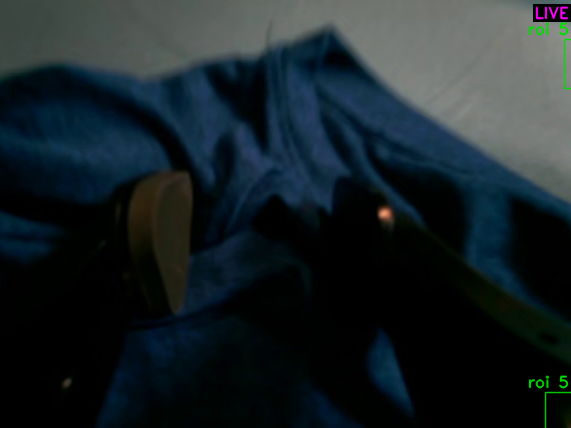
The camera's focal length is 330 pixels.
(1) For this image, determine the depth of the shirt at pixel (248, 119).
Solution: 12.3 cm
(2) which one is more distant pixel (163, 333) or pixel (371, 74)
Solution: Pixel (371, 74)
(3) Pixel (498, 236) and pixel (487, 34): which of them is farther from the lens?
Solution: Pixel (487, 34)
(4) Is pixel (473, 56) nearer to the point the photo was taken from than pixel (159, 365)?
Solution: No
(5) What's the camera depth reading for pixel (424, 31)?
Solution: 16.3 cm
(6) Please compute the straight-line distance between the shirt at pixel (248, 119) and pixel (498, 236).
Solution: 10.3 cm
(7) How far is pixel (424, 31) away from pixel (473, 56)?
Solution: 2.7 cm
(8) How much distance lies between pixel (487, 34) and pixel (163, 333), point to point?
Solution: 20.2 cm
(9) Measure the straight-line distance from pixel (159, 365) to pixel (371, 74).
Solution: 14.3 cm
